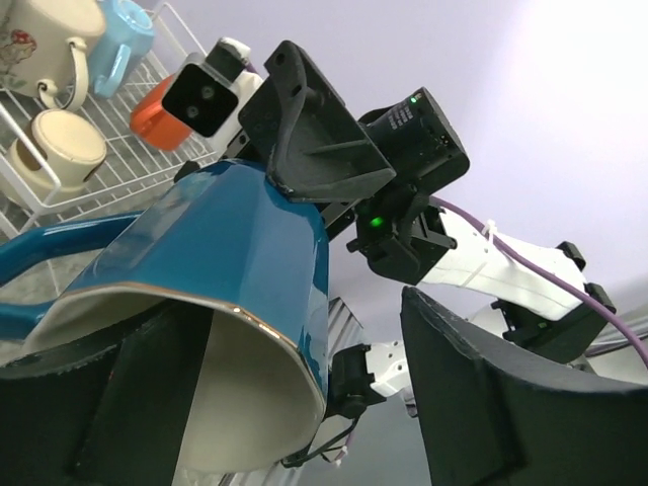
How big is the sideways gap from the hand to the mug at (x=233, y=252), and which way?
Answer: 1.8 centimeters left
